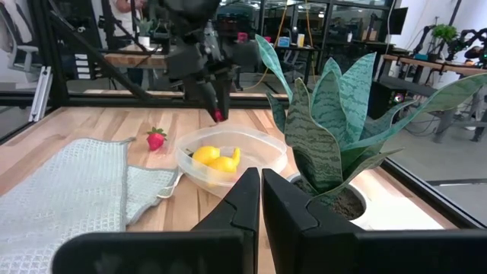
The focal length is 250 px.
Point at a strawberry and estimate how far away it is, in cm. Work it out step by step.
Location: (156, 138)
Edge pixels: (147, 138), (166, 138)
Size in the image = 166 - 147 = 19 px
Actual size ≈ 3.6 cm
Distance from the camera = focal length · actual size / size in the image = 250 · 3.6 / 19 = 47.4 cm
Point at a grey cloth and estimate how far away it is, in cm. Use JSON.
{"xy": [68, 202], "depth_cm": 32.6}
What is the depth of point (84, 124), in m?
0.572
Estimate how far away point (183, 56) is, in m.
0.333
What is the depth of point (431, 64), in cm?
281.1
